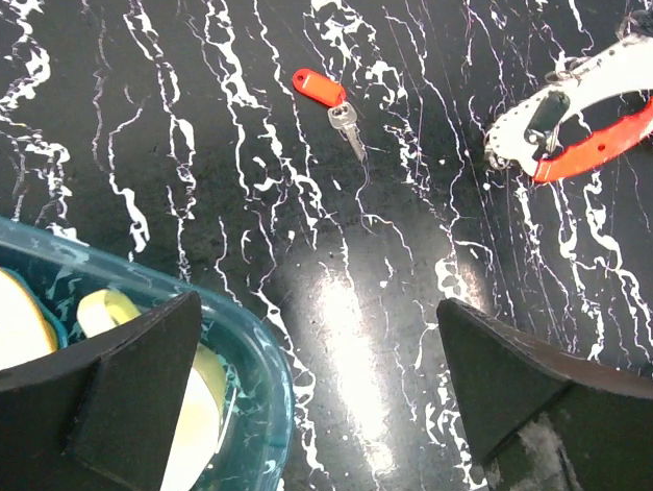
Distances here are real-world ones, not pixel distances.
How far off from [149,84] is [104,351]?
311mm

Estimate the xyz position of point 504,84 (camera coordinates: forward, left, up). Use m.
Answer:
(0.393, -0.173, 0.156)

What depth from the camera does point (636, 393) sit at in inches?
2.41

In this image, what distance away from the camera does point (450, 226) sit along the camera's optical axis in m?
0.37

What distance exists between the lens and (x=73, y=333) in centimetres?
30.4

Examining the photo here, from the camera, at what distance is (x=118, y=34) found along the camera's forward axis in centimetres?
33.8

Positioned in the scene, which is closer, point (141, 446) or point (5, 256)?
point (141, 446)

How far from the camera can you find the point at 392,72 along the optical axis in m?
0.38

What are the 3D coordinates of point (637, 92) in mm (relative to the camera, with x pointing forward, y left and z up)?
(419, -324, 159)

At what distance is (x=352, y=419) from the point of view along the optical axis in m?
0.34

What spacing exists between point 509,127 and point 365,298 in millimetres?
197

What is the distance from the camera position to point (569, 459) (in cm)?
7.5

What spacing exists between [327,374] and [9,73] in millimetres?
352

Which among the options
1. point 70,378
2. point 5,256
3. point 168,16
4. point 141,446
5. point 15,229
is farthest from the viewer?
point 168,16

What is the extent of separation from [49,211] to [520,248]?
40.6cm

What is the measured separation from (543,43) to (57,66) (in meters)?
0.45

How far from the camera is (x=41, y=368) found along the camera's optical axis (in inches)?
3.04

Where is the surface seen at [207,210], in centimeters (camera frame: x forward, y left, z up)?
(33.6, 9.8, 2.9)

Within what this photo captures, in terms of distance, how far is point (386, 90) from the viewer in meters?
0.37

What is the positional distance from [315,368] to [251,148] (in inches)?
7.61

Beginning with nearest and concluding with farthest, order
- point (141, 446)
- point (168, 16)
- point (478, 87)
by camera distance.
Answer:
point (141, 446) < point (168, 16) < point (478, 87)

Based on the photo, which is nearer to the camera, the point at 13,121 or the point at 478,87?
the point at 13,121

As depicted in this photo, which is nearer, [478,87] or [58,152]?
[58,152]
